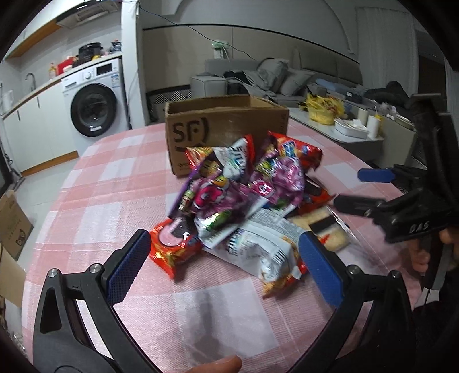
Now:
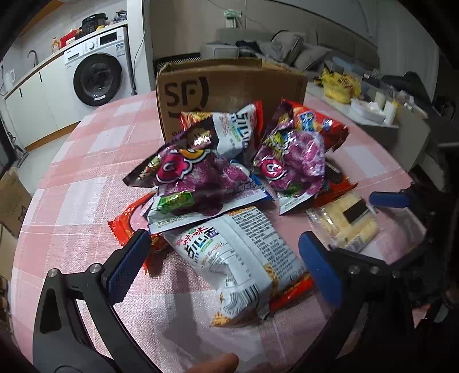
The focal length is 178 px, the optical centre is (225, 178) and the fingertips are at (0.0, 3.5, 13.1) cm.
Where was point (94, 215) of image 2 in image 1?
[114, 233]
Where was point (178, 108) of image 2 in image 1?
[184, 144]
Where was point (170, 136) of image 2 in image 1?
[177, 167]
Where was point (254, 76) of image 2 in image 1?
[245, 114]
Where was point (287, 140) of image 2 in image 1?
[273, 165]
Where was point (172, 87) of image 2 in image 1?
[179, 126]
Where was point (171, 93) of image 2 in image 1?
[178, 131]
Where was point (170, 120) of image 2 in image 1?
[177, 154]
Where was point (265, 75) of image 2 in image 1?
[254, 113]
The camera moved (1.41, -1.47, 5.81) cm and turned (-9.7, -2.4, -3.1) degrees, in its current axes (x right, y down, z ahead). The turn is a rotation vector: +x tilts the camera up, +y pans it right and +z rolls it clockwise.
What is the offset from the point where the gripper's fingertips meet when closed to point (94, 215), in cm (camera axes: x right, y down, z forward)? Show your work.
In image 1: (114, 233)
Lens distortion: too large to triangulate
Depth by eye ≈ 20.6 cm
Right of the camera ≈ -19.5 cm
Down from the camera ≈ 5.4 cm
From the fingertips = (right, down, depth) − fingertips = (-19.5, 5.4, 20.6) − (0.0, 3.5, 13.1) = (-19.5, 1.9, 7.5) cm
Between the fingers? no
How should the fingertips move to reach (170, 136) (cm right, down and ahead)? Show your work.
In image 1: (177, 167)
Lens distortion: too large to triangulate
Depth by eye ≈ 28.2 cm
Right of the camera ≈ -9.2 cm
Down from the camera ≈ -7.1 cm
From the fingertips = (right, down, depth) − fingertips = (-9.2, -7.1, 28.2) − (0.0, 3.5, 13.1) = (-9.2, -10.6, 15.1) cm
Between the fingers? no
